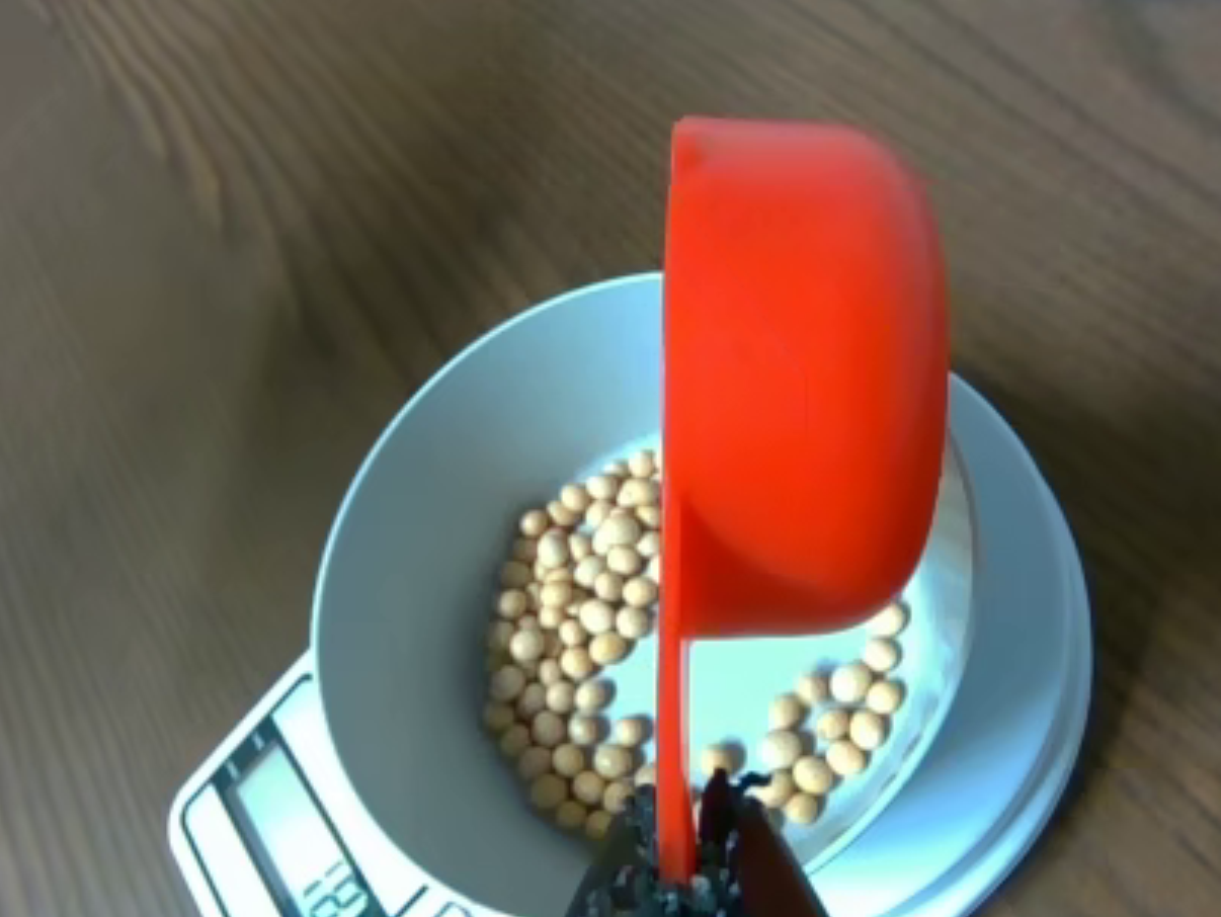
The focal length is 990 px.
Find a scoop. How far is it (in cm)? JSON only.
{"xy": [803, 247], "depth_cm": 10.6}
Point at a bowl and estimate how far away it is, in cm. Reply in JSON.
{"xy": [533, 411], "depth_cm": 20.9}
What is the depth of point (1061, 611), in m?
0.188
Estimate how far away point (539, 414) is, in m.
0.210
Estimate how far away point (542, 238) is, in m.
0.324
